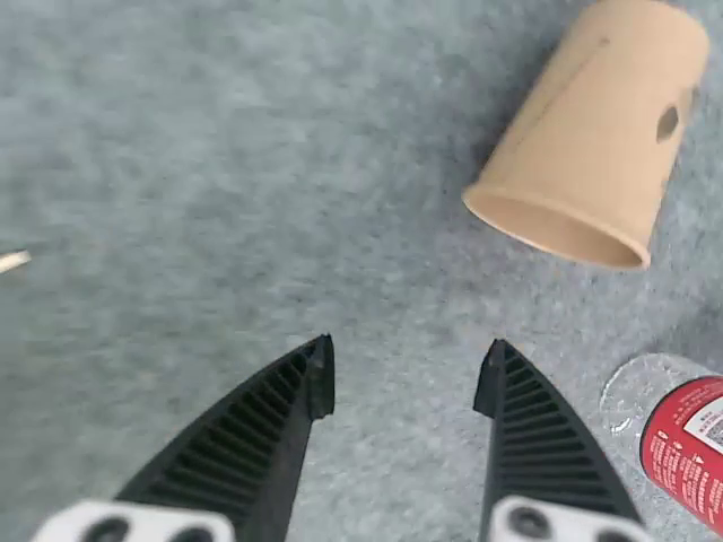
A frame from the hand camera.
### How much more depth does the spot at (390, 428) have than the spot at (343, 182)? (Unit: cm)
Approx. 3.8 cm.

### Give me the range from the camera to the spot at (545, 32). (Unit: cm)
Approx. 22.3 cm.

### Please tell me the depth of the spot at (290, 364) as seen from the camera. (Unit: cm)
Approx. 11.8 cm.

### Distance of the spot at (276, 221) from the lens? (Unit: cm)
Approx. 21.6 cm.

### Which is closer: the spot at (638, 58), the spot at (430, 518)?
The spot at (638, 58).

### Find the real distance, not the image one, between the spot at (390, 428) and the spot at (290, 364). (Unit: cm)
Approx. 15.4 cm.

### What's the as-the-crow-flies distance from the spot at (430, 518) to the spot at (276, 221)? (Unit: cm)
Approx. 18.2 cm.

